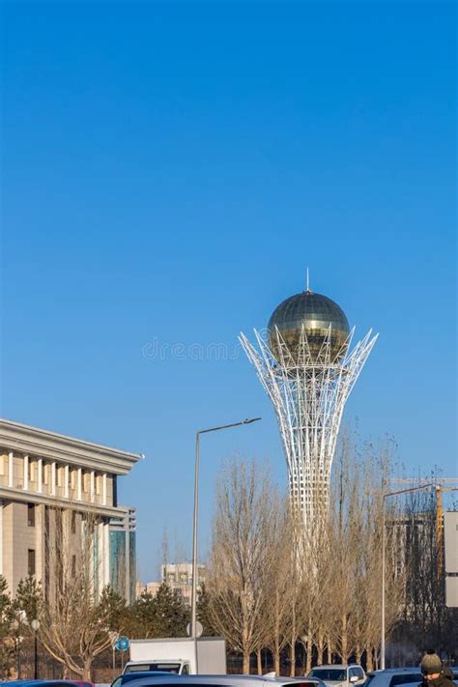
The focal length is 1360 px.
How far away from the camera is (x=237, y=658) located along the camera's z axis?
220ft

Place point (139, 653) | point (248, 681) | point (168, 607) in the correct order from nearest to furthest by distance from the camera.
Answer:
point (248, 681) → point (139, 653) → point (168, 607)

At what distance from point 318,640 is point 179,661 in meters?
34.9

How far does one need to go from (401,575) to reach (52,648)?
2504cm

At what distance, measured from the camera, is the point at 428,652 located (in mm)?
11484

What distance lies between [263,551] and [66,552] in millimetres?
8725

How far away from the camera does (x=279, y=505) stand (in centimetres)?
6038

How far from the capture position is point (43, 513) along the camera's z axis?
2803 inches

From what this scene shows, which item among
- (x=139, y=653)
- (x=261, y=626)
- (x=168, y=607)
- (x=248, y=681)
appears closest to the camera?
(x=248, y=681)

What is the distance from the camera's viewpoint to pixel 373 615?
67125 millimetres

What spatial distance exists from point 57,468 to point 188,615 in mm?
11911

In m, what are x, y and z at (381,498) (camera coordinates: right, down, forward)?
(7.87, 7.99, 70.19)

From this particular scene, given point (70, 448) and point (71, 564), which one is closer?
point (71, 564)

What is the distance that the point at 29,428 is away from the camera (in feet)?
229

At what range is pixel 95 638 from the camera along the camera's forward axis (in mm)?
58031

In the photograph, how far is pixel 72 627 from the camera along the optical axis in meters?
55.8

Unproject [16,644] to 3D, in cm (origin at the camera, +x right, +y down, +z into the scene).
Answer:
(-848, 1201, 5428)

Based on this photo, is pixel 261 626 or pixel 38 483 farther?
pixel 38 483

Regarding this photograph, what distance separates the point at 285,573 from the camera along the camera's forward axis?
196 ft

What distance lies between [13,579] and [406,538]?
24.3 meters

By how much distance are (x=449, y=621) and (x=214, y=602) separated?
1054 inches

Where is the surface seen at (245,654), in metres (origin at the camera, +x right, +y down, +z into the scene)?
(0.67, 12.37, 54.00)

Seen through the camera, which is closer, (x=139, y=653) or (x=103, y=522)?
(x=139, y=653)
